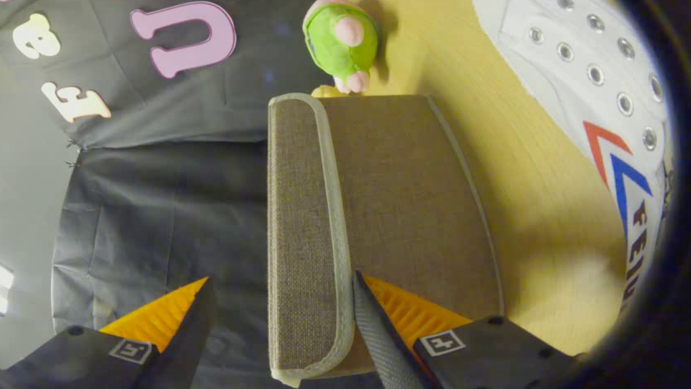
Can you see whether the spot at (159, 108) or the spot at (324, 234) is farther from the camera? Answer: The spot at (159, 108)
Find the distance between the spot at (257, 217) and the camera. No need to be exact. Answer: Around 0.87 m
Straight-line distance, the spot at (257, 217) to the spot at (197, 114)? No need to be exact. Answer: Around 0.51 m
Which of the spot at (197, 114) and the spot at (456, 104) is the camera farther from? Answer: The spot at (197, 114)
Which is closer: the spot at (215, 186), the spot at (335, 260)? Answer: The spot at (335, 260)
